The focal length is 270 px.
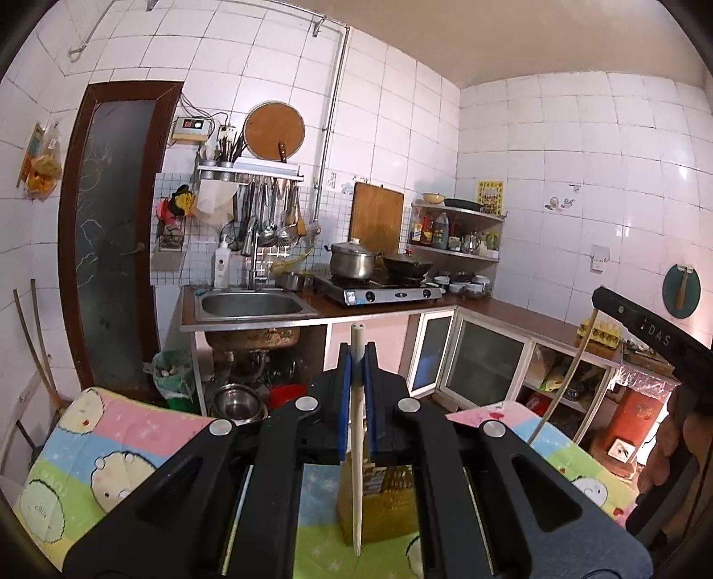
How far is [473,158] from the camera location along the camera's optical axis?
84.15 inches

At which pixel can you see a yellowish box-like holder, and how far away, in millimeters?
[379,503], 224 millimeters

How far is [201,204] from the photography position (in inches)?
43.83

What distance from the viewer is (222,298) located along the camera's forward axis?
1201mm

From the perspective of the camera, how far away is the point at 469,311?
5.281 feet

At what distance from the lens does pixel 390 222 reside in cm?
196.7

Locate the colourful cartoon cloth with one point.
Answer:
(112, 463)

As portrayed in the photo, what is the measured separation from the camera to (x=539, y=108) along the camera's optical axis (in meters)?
1.523

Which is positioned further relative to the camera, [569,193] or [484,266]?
[484,266]

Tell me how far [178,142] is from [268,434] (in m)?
1.592

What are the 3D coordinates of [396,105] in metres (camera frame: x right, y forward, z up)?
(0.306, 1.792, 1.374)

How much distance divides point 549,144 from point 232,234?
2.301m

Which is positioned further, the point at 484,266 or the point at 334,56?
the point at 484,266

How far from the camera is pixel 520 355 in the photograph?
1.309m

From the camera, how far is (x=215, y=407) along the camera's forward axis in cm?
107.7

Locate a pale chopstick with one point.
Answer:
[357,450]

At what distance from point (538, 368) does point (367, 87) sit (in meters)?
2.151

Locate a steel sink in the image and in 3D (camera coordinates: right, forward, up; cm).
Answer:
(252,305), at (-47.0, 118.0, -10.1)

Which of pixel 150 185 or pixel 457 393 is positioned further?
pixel 457 393

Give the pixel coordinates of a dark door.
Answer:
(112, 250)

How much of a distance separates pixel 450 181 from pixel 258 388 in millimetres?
2240

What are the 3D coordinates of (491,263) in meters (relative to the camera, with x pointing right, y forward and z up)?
(1.098, 2.059, 0.160)
